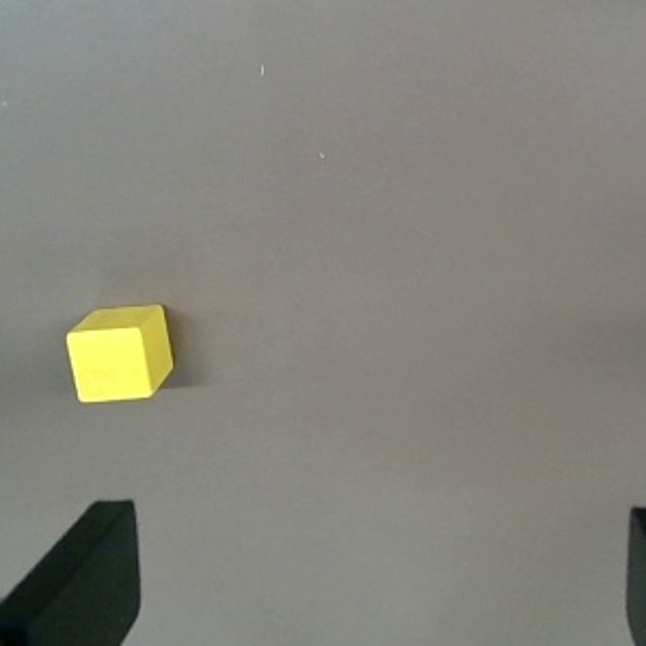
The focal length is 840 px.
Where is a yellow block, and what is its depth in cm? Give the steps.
Pixel: (122, 348)
Endpoints: (71, 359), (170, 348)
Size in pixels = √((170 − 71)² + (359 − 348)²) = 100 px
True size ≈ 6.3 cm
Distance = focal length × true size / size in pixels = 840 × 6.3 / 100 = 52.9 cm
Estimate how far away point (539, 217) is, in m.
0.574
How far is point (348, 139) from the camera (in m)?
0.561
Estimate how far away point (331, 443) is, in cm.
60.9
